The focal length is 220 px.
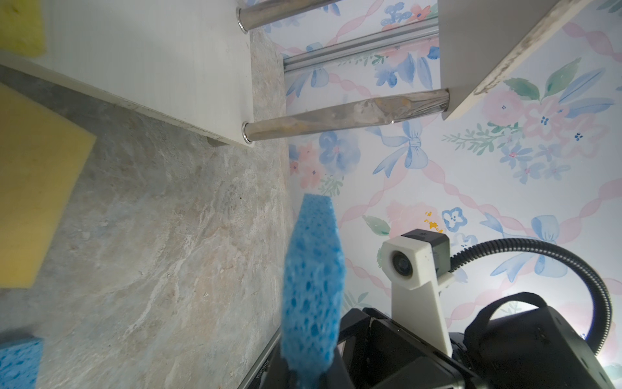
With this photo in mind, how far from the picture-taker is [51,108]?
17.7cm

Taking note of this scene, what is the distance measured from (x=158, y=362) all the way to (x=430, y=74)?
81.8 centimetres

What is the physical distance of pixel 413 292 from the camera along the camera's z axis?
17.5 centimetres

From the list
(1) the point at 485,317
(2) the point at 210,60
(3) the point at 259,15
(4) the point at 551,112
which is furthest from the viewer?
(4) the point at 551,112

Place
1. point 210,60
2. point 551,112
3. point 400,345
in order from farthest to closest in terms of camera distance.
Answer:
point 551,112, point 210,60, point 400,345

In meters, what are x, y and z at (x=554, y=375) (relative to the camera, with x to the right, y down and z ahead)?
(0.176, 0.116, 0.153)

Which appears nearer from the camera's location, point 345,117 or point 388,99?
point 388,99

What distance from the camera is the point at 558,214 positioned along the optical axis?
531 millimetres

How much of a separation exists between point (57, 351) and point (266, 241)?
35.5 cm

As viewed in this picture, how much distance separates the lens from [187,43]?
230 mm

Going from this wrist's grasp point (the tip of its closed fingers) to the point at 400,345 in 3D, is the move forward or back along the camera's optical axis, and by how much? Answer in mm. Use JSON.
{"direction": "forward", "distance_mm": 75}

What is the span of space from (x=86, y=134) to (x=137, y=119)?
0.069 meters

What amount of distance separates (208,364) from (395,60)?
0.809 m

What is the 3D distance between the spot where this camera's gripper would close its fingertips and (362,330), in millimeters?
121

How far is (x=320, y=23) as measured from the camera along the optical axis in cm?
58.4

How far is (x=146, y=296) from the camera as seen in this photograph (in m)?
0.242

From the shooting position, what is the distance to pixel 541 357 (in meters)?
0.160

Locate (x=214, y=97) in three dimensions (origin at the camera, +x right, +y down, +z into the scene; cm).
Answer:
(-11.2, -11.8, 26.8)

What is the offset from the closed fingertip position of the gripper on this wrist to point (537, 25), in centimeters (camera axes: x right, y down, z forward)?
(12.1, -13.5, 1.9)

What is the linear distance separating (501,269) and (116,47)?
819 millimetres

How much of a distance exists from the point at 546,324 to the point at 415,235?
0.375 ft

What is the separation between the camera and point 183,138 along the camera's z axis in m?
0.301

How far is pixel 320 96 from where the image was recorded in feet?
2.364

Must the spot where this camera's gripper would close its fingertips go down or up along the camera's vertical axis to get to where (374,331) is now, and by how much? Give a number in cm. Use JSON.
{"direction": "down", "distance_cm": 5.7}

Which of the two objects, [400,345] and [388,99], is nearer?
[400,345]

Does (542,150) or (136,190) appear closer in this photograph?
(136,190)

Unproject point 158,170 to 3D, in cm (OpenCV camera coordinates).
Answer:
(-17.8, -3.3, 26.3)
